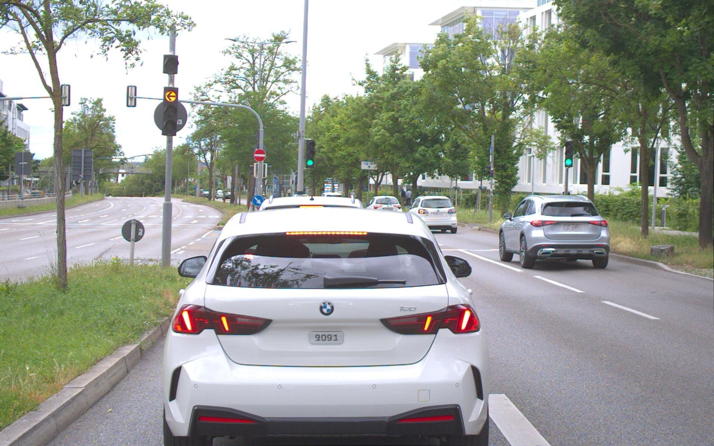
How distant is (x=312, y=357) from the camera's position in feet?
21.2

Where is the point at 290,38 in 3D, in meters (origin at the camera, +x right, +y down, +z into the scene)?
(-3.97, -11.13, 79.07)

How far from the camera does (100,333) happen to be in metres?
12.0

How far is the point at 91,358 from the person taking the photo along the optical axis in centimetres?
1025

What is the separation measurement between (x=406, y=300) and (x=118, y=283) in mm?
11987

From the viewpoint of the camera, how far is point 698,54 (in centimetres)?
3155

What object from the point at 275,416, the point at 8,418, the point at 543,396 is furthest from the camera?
the point at 543,396

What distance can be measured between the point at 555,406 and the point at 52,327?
5356 mm

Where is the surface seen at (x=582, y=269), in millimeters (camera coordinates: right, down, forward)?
(4965, 1105, 27792)

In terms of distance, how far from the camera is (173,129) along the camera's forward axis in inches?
898

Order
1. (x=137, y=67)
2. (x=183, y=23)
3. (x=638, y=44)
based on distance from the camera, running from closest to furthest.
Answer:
(x=137, y=67) → (x=183, y=23) → (x=638, y=44)

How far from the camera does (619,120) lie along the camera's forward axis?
135 feet

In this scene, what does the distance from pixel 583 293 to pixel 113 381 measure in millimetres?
12562

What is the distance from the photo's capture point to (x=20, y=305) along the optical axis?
47.2 feet

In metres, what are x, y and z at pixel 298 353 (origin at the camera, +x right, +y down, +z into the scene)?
(-0.29, 0.69, 6.57)

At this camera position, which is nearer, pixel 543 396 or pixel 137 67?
pixel 543 396

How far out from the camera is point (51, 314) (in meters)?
13.7

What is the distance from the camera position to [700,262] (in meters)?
28.5

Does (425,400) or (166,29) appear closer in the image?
(425,400)

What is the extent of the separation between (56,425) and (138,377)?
124 inches

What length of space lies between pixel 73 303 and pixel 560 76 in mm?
26524

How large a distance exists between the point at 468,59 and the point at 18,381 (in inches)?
2148
